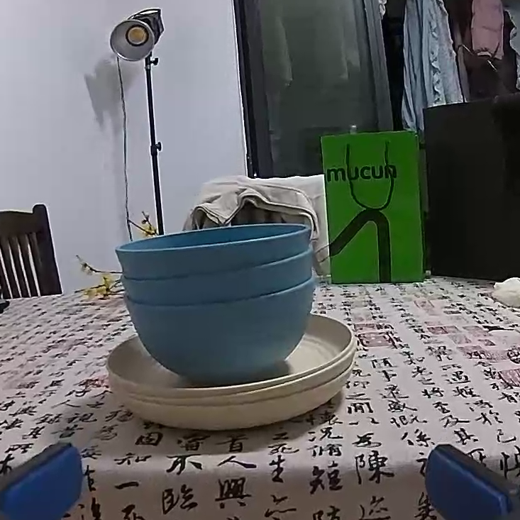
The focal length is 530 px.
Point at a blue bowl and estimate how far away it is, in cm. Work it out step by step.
Position in the image: (216, 341)
Edges: (144, 346), (307, 324)
Span in the image = √((307 − 144)² + (346 − 324)²) = 164 px
Real span ≈ 12.9 cm
Depth = focal length × real span / span in the image = 530 × 12.9 / 164 = 41.7 cm
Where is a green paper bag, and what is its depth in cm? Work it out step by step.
Position in the image: (369, 168)
Edges: (326, 209), (420, 205)
Span in the image = √((420 − 326)² + (209 − 205)²) = 94 px
Real span ≈ 17.8 cm
Depth = focal length × real span / span in the image = 530 × 17.8 / 94 = 100.4 cm
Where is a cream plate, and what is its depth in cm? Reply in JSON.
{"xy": [326, 338], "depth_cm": 48.7}
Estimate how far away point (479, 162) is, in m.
0.884
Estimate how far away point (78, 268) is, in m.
1.937
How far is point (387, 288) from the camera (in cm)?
91.2
